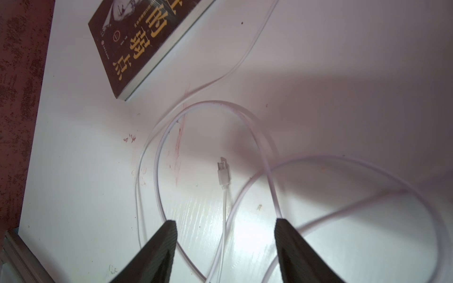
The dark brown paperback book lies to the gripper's left.
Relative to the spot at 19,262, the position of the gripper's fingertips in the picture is higher.
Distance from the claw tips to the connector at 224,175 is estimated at 2.9 inches.
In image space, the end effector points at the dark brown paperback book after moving up.
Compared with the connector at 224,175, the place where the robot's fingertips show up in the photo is lower.
